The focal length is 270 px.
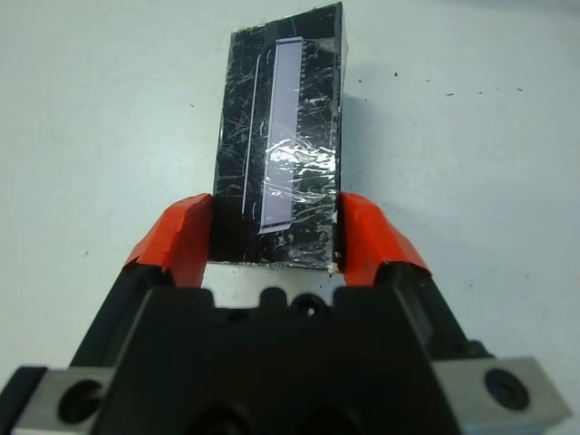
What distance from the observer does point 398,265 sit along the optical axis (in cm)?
7.8

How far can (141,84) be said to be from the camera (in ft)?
0.612

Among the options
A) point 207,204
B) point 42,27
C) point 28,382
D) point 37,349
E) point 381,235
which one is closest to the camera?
point 28,382

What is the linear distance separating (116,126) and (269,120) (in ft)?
0.391

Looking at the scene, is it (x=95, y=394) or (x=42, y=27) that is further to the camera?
(x=42, y=27)

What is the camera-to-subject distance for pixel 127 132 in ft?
0.585

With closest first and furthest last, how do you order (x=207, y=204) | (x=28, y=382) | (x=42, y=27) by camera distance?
(x=28, y=382) < (x=207, y=204) < (x=42, y=27)

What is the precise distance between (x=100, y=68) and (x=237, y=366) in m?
0.234

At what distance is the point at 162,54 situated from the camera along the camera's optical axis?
0.628 ft

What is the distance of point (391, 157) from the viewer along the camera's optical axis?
0.157m

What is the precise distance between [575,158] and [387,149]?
0.101 m

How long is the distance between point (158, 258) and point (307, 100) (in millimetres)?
89

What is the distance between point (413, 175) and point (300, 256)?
3.62 inches

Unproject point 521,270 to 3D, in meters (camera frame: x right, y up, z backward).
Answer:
(0.125, -0.022, -0.135)

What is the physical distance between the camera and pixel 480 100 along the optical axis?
15.8cm

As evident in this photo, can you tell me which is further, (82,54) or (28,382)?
(82,54)

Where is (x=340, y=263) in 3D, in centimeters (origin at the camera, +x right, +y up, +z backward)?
(2.8, -1.5, -11.4)

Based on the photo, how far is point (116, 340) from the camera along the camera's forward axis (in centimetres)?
6.1

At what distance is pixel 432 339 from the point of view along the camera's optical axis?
0.062m

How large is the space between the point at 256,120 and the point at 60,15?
22.7cm

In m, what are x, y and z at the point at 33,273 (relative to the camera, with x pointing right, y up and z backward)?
(-0.144, -0.027, -0.162)

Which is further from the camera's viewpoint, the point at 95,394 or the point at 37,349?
the point at 37,349

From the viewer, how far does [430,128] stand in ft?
0.519
